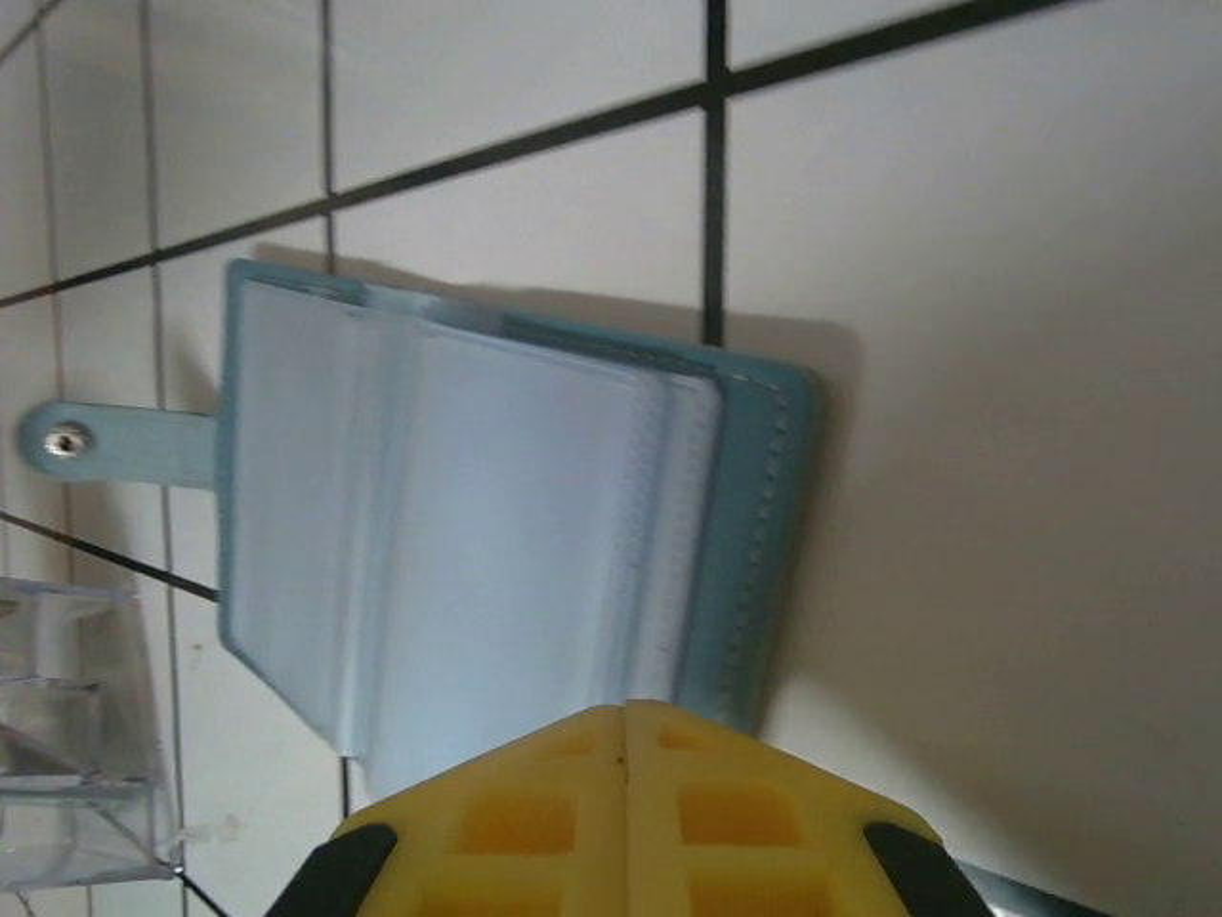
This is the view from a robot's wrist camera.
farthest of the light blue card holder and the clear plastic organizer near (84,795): the clear plastic organizer
